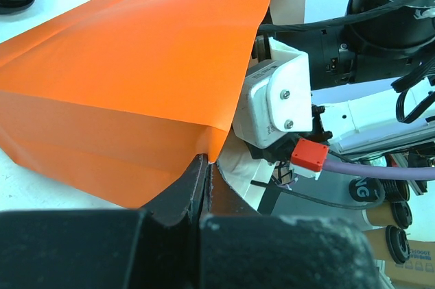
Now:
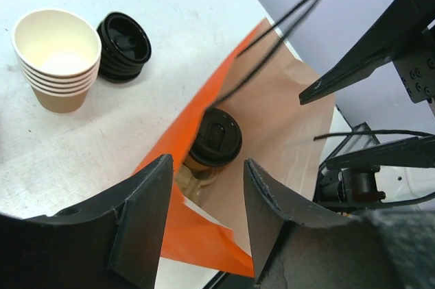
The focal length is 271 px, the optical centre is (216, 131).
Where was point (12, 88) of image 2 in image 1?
out of view
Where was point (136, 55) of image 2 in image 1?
out of view
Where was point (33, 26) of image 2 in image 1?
out of view
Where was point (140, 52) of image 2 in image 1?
out of view
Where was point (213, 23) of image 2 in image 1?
out of view
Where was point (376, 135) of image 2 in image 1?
hidden
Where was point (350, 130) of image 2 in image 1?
hidden
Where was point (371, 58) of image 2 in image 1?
moved
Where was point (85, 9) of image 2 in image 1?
out of view
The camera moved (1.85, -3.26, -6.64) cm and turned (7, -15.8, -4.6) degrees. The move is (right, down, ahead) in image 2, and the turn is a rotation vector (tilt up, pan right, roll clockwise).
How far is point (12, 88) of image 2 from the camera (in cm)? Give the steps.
Same point in image 1: out of view, so can't triangulate
Depth by eye: about 39.3 cm
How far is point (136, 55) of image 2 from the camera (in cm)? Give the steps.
Same point in image 1: out of view, so can't triangulate
Depth by eye: about 44.7 cm
